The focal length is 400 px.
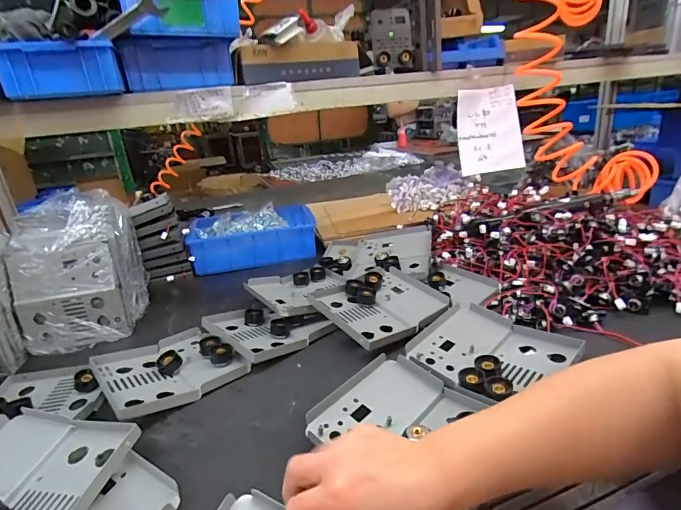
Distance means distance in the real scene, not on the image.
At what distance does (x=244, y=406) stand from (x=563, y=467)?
0.343 meters

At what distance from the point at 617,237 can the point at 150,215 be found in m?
0.893

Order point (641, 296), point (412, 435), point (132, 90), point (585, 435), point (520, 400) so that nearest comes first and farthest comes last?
point (585, 435) < point (520, 400) < point (412, 435) < point (641, 296) < point (132, 90)

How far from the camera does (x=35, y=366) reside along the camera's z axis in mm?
662

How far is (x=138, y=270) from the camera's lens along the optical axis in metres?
0.799

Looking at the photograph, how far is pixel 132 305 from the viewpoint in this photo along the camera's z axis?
0.735 metres

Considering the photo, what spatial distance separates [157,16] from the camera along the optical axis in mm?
719

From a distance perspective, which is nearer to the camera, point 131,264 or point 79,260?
point 79,260

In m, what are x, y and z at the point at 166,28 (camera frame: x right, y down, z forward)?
(-0.318, -0.415, 0.739)

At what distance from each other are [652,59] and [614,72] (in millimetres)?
227

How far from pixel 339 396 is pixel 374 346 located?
0.103m

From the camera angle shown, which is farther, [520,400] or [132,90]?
[132,90]

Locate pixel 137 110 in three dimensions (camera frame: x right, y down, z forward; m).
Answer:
(-0.401, -0.285, 0.798)

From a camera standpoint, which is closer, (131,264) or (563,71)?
(131,264)

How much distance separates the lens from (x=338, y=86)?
2.947 feet

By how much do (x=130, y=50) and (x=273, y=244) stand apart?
0.460 m

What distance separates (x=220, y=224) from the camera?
3.300 ft

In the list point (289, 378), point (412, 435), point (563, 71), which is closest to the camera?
point (412, 435)

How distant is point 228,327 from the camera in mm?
643

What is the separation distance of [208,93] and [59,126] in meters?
0.304

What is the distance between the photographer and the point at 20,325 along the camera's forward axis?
66.2 centimetres

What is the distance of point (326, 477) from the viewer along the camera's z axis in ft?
0.914

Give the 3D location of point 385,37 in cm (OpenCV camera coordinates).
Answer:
(10.6, -50.7, 94.2)
